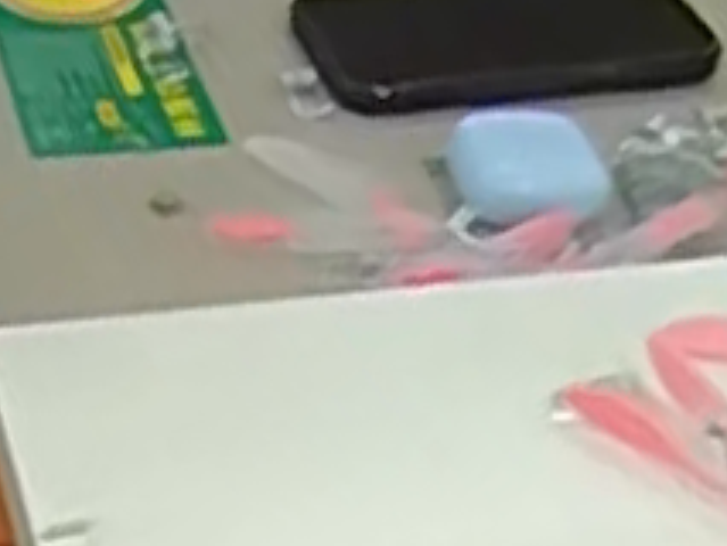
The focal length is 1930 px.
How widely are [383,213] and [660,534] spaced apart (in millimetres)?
166

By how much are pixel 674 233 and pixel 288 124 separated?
13.8cm

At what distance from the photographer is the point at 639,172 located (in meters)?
0.654

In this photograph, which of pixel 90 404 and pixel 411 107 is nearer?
pixel 90 404

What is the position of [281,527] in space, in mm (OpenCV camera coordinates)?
(-20, 63, 474)

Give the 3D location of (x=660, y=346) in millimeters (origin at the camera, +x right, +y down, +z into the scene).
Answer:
(82, 21, 546)

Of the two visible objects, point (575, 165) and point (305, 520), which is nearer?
point (305, 520)

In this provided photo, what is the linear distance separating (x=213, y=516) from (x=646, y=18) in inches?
13.79

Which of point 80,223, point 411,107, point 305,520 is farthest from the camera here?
point 411,107

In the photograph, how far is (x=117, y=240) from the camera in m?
0.583

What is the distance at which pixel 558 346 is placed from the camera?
1.793 ft

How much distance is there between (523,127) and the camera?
2.103 feet

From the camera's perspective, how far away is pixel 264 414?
0.510 meters

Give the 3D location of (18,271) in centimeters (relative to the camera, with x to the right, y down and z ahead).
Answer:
(-10.3, -0.1, 57.4)

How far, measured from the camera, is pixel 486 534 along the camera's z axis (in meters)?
0.482

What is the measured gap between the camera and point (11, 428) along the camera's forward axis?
48.3cm

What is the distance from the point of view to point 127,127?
645 mm

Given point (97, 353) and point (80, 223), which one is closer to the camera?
point (97, 353)

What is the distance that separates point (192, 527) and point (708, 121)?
0.297 m

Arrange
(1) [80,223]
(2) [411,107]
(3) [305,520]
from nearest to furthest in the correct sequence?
1. (3) [305,520]
2. (1) [80,223]
3. (2) [411,107]

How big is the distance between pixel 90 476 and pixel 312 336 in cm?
9.4

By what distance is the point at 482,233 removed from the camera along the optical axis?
2.025ft

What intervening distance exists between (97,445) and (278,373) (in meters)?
0.063
